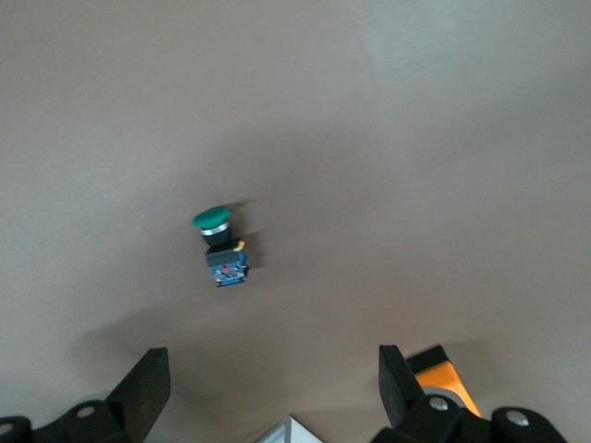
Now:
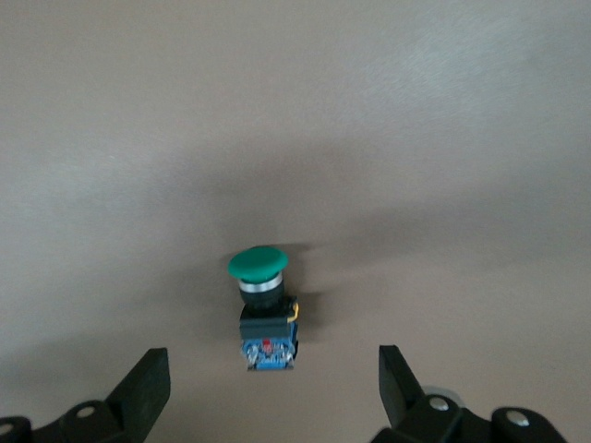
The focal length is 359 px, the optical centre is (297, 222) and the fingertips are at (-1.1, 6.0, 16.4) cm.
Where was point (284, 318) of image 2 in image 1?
[232, 248]
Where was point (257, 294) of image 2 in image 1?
[213, 235]
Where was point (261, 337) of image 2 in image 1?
[221, 263]
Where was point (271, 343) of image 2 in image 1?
[228, 267]
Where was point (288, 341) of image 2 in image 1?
[238, 264]
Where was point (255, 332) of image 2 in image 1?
[216, 261]
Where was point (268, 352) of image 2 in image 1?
[227, 273]
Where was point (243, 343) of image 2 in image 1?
[210, 269]
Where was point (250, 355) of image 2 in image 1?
[216, 277]
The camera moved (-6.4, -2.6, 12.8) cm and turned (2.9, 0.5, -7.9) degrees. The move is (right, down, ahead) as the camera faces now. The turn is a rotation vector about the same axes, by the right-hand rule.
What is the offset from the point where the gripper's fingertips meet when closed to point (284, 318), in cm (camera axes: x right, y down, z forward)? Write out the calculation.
Same point in image 1: (232, 248)
Lens distortion: small
Without the rotation = (232, 248) rotated by (-2.9, -0.5, 7.9) degrees = (224, 257)
Shift in y = 257 - 318 = -61 px
Pixels from centre = 257 - 222 = 35 px
Depth = (focal length * move down - pixels from centre * move ahead) / shift = (359 * (-2.6) - 35 * 12.8) / (-61) = (-933.4 - 448) / (-61) = -1381.4 / (-61) = 22.6 cm
Right of the camera = (x - centre x) * depth / focal length = (284 - 297) * 22.6 / 359 = -0.8 cm
Down from the camera = (y - centre y) * depth / focal length = (318 - 222) * 22.6 / 359 = 6.0 cm
From the fingertips = (right, down, depth) - fingertips = (-0.8, 6.0, 22.6) - (-1.1, 6.0, 16.4) = (0.3, 0.0, 6.2) cm
Between the fingers? no
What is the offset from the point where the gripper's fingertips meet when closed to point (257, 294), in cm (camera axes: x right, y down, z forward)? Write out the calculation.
Same point in image 1: (213, 235)
Lens distortion: small
Without the rotation = (213, 235) rotated by (-2.9, -0.5, 7.9) degrees = (207, 241)
Shift in y = 241 - 294 = -53 px
Pixels from centre = 241 - 222 = 19 px
Depth = (focal length * move down - pixels from centre * move ahead) / shift = (359 * (-2.6) - 19 * 12.8) / (-53) = (-933.4 - 243.2) / (-53) = -1176.6 / (-53) = 22.2 cm
Right of the camera = (x - centre x) * depth / focal length = (257 - 297) * 22.2 / 359 = -2.5 cm
Down from the camera = (y - centre y) * depth / focal length = (294 - 222) * 22.2 / 359 = 4.5 cm
From the fingertips = (right, down, depth) - fingertips = (-2.5, 4.5, 22.2) - (-1.1, 6.0, 16.4) = (-1.4, -1.5, 5.8) cm
Between the fingers? no
